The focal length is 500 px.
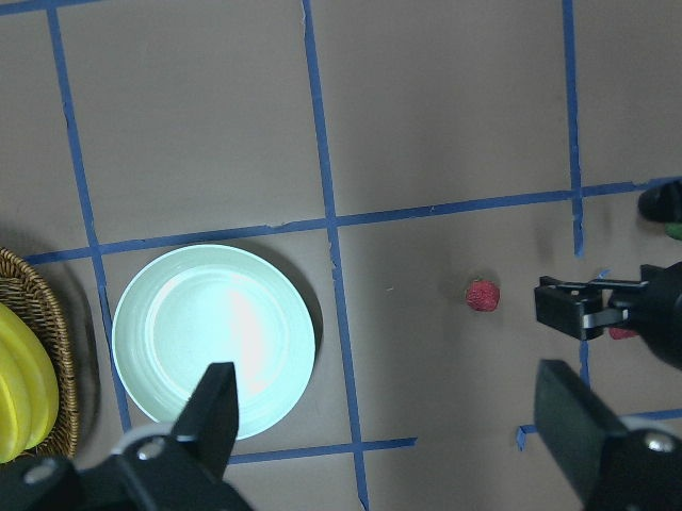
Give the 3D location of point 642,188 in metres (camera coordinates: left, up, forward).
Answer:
(-0.282, 0.062, 0.479)

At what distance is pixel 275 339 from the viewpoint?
0.499m

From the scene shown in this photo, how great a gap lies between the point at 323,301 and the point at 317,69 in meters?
0.224

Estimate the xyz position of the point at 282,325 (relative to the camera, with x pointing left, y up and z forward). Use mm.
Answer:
(66, -71, 497)

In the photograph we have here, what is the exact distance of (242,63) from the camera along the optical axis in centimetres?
46.9

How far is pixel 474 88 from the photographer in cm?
46.8

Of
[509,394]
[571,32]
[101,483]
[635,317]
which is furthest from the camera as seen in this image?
[509,394]

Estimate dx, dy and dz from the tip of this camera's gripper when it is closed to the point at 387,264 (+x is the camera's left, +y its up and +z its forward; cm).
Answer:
(-2.6, 2.8, 33.4)

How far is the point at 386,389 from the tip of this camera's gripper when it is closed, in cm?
36.7

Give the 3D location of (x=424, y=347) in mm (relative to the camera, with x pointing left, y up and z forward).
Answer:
(-76, -95, 505)

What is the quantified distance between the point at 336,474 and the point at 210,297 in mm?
229

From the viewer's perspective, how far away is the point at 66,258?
1.631ft

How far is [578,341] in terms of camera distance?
0.501m

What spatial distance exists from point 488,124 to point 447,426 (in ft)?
1.007

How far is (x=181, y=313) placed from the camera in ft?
1.631

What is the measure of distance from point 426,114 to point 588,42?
16.3 cm

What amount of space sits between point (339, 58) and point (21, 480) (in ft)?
1.448

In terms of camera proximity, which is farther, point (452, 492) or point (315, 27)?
point (452, 492)

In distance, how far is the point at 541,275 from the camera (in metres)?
0.492

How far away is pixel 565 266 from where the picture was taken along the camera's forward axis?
1.610 feet

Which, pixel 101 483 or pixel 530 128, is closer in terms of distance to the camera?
pixel 101 483

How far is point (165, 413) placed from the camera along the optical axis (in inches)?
19.60

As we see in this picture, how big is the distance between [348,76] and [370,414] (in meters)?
0.338

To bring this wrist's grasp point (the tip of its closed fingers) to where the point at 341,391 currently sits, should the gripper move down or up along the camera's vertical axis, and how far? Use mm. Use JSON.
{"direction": "down", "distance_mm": 103}

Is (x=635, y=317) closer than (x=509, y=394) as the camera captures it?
Yes

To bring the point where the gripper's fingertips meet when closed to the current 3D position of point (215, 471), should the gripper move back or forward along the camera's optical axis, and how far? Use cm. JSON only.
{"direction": "back", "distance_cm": 4.1}

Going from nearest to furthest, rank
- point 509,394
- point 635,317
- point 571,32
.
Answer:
point 635,317 → point 571,32 → point 509,394
